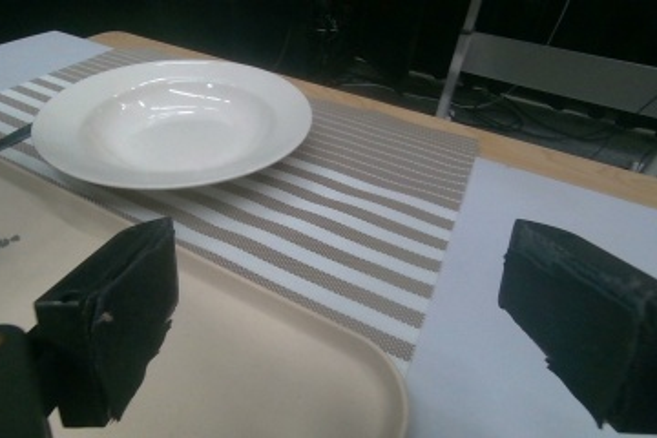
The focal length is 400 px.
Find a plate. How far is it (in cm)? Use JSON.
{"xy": [168, 123], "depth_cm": 35.6}
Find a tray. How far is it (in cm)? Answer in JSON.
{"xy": [263, 371], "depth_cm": 19.3}
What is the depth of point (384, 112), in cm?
45.1
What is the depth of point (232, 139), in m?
0.340
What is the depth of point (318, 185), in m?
0.310
